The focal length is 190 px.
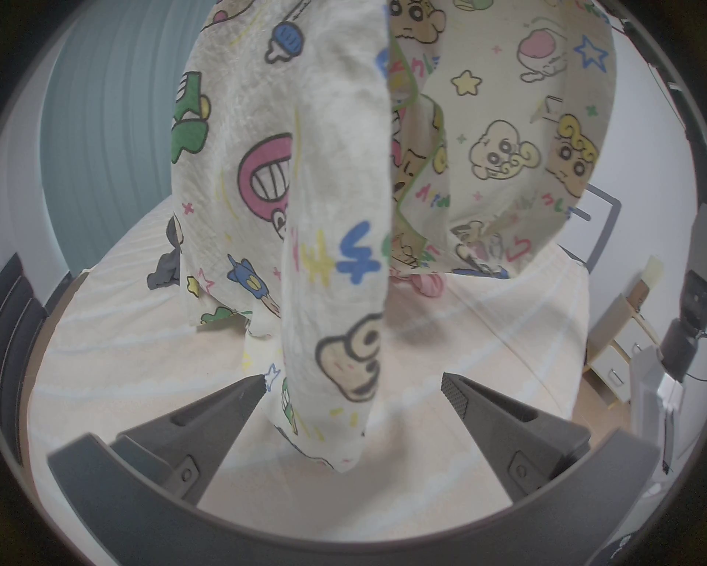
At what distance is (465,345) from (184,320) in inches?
14.47

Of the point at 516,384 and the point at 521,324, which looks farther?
the point at 521,324

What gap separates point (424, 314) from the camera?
260 mm

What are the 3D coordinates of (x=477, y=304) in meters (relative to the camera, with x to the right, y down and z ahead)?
(0.214, 0.037, 0.291)

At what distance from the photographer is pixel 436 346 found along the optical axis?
215mm

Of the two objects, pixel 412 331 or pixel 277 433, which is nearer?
pixel 277 433

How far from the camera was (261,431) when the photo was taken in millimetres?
121

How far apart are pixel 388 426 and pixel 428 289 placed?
21.0 centimetres

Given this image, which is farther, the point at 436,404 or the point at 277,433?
the point at 436,404

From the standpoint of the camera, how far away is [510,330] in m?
0.246

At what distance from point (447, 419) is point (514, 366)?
138 millimetres

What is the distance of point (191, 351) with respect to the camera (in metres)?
0.163

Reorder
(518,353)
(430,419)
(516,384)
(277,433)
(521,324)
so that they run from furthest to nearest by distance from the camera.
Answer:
1. (521,324)
2. (518,353)
3. (516,384)
4. (430,419)
5. (277,433)

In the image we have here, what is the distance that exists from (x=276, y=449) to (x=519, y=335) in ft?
1.154

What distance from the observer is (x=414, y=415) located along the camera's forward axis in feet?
0.484

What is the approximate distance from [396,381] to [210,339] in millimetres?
208

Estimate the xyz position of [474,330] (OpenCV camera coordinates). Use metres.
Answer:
(0.174, 0.069, 0.242)

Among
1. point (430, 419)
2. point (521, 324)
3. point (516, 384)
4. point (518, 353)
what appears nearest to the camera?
point (430, 419)

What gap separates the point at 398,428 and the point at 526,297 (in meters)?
0.397

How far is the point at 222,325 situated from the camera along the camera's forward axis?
0.198 meters

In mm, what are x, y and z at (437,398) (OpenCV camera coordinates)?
(84, 114, 162)

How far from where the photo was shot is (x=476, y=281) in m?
0.353

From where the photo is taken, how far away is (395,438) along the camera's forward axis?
0.427 feet
